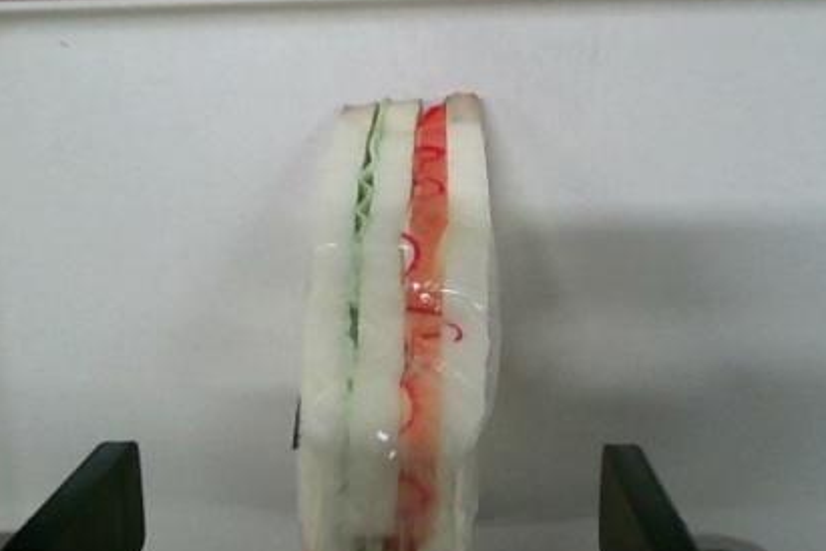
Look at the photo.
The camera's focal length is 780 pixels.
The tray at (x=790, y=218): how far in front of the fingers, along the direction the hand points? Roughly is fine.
11cm
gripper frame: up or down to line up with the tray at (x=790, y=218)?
up
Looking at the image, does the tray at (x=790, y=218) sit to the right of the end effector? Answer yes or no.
yes
